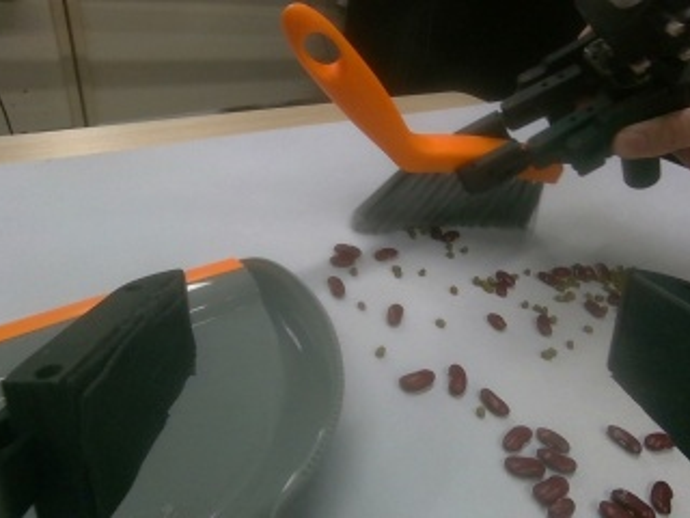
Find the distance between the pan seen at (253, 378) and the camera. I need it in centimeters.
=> About 20.7 cm
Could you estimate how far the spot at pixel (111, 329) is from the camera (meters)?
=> About 0.068 m
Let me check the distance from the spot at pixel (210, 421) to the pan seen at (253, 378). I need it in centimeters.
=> About 2.7 cm
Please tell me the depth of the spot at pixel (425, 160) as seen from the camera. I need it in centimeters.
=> About 27.5 cm
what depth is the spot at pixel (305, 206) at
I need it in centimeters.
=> About 33.5 cm
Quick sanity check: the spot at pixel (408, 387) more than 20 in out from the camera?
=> No
